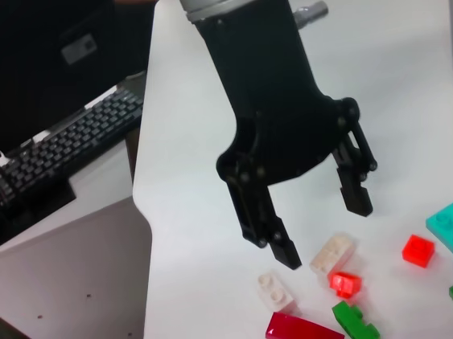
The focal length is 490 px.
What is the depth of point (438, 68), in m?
0.440
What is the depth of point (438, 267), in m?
0.314
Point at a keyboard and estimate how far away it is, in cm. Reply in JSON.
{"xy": [57, 155], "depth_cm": 86.2}
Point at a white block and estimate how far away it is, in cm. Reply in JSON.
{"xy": [332, 253], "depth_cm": 34.0}
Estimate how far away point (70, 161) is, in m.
0.840
